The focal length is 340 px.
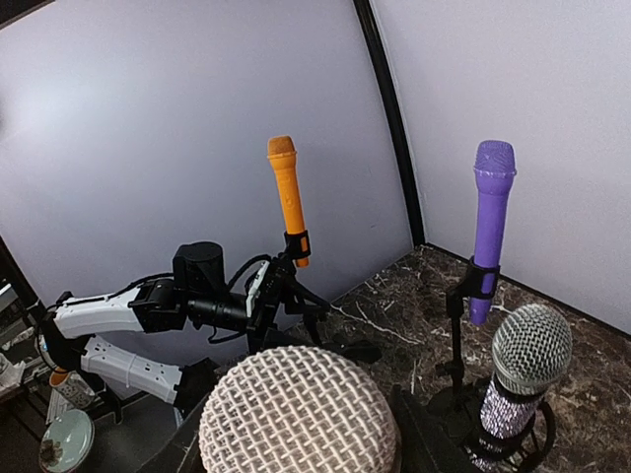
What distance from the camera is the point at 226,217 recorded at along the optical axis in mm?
759

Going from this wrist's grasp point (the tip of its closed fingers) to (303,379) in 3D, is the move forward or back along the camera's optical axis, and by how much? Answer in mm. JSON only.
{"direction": "back", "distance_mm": 24}

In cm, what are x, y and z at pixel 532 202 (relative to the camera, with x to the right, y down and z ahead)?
(48.5, -7.5, 61.0)

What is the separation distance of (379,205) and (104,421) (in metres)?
0.98

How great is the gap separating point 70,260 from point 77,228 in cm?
7.6

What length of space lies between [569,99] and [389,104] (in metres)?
0.49

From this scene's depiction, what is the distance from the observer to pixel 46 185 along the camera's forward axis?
0.56 m

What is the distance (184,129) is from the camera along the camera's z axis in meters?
0.66

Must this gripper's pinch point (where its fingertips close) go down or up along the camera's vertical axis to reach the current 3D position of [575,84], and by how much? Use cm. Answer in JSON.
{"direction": "up", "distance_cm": 31.4}

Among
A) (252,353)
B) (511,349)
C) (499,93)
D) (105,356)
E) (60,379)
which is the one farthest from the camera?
(60,379)

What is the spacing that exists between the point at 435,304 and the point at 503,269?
212 mm

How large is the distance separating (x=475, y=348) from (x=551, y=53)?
584 millimetres

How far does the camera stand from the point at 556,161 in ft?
1.69

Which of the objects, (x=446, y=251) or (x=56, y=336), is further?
(x=446, y=251)

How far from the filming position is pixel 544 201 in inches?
22.82

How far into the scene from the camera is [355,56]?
785mm

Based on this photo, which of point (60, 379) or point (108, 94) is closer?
point (108, 94)

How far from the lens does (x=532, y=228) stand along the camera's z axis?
63.3 cm

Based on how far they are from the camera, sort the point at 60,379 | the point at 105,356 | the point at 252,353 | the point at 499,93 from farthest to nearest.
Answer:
the point at 60,379
the point at 499,93
the point at 105,356
the point at 252,353

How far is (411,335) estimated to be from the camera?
27.67 inches

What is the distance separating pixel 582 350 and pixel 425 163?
616mm

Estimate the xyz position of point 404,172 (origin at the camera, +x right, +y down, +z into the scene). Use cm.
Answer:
(28.4, -18.6, 93.6)

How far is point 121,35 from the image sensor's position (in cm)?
53.8

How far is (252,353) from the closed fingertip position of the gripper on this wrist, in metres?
0.39

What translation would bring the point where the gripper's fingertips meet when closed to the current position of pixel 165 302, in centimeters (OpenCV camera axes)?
(-20.5, 4.2, 36.2)

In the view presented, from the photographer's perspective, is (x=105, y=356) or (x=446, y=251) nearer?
(x=105, y=356)

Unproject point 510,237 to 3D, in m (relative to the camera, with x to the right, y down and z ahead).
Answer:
(0.487, 0.002, 0.708)
